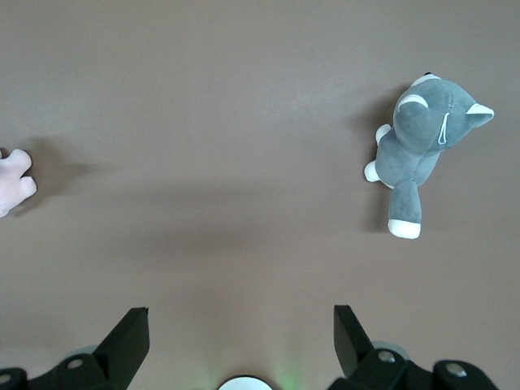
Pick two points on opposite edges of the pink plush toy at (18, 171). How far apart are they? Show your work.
Physical span ≈ 10.6 cm
Opposite edges: (18, 149), (18, 204)
Apparent span = 204 - 149 = 55 px
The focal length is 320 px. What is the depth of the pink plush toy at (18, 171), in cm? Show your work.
Depth = focal length * physical span / apparent span = 320 * 10.6 / 55 = 61.7 cm
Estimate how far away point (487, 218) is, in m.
0.636
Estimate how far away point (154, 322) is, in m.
0.695
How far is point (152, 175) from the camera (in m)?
0.633
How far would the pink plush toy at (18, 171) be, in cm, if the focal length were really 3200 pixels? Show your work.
Depth = focal length * physical span / apparent span = 3200 * 10.6 / 55 = 616.7 cm
